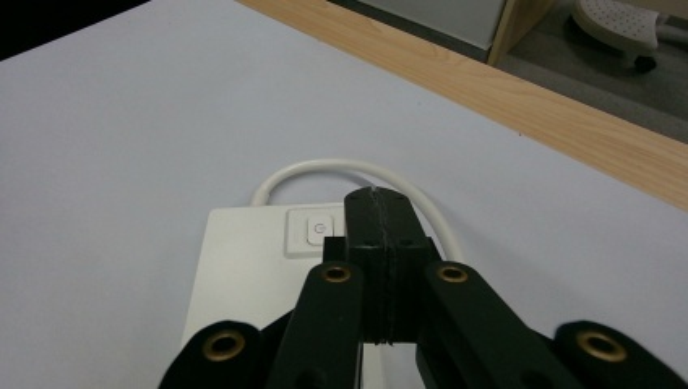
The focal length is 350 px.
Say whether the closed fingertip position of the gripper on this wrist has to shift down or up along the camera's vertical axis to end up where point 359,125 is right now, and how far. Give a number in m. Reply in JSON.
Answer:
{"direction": "up", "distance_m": 0.060}

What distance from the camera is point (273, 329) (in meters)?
0.068

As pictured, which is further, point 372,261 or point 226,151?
point 226,151

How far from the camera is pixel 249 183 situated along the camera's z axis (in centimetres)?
22.9

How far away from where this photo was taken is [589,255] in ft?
0.634

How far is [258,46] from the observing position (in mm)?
328

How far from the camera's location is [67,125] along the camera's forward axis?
267 millimetres

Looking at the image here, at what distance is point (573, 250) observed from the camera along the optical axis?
19.5 centimetres

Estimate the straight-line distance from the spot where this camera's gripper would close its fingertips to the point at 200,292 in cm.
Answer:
9.5

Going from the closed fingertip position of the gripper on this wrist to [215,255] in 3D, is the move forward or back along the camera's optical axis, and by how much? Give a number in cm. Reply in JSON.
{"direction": "forward", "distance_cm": 5.9}

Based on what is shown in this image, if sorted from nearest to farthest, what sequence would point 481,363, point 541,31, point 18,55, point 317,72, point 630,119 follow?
1. point 481,363
2. point 317,72
3. point 18,55
4. point 630,119
5. point 541,31

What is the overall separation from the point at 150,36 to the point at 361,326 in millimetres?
384

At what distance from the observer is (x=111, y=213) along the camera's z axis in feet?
0.713

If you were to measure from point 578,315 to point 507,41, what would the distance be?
4.540ft

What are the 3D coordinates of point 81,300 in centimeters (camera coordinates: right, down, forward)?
(-13.7, 5.6, 18.4)

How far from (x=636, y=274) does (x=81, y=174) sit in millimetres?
342

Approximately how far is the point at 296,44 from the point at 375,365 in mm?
288

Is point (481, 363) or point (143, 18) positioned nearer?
point (481, 363)

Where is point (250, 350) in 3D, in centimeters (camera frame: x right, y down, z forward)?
(-1.5, 2.5, 5.7)

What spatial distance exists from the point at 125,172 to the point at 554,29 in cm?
176.7

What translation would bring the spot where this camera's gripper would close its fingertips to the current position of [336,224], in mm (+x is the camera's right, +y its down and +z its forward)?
(-12, 6, 65)

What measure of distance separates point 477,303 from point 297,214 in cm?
12.9

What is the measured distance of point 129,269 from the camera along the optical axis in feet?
0.637

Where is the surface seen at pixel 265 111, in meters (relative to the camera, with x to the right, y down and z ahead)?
(-0.060, -0.065, 0.272)

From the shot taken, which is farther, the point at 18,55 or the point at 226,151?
the point at 18,55

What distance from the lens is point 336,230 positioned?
17.5cm

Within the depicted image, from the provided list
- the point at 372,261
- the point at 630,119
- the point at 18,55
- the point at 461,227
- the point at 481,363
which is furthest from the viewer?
the point at 630,119
